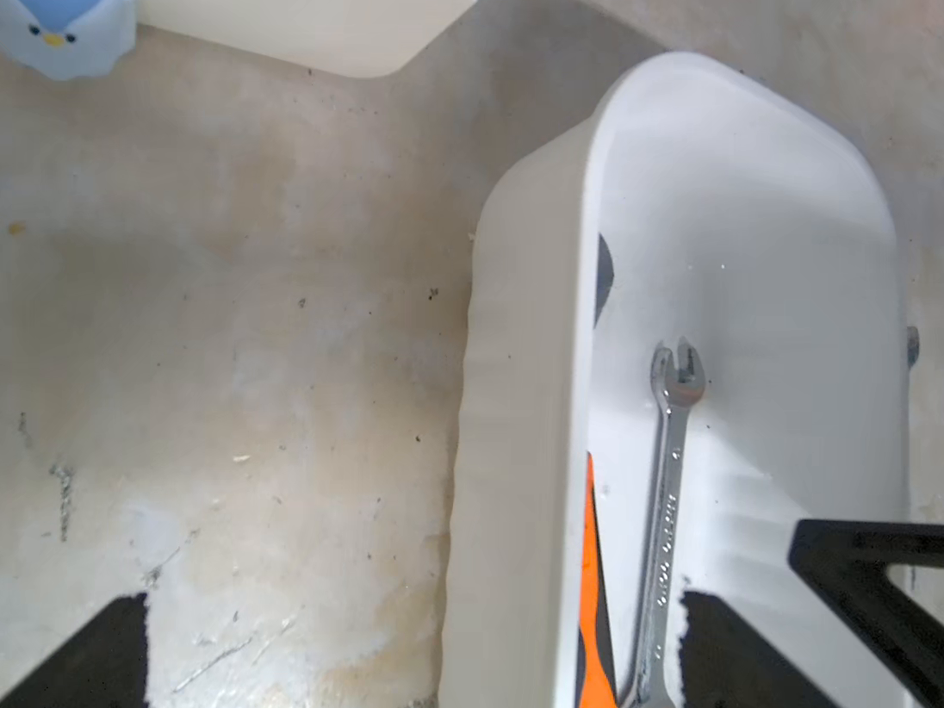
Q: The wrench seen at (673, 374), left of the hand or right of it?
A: Right
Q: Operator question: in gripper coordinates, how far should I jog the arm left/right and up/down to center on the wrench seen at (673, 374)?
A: 97 mm right and 42 mm down
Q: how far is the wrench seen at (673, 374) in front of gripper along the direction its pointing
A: 130 mm
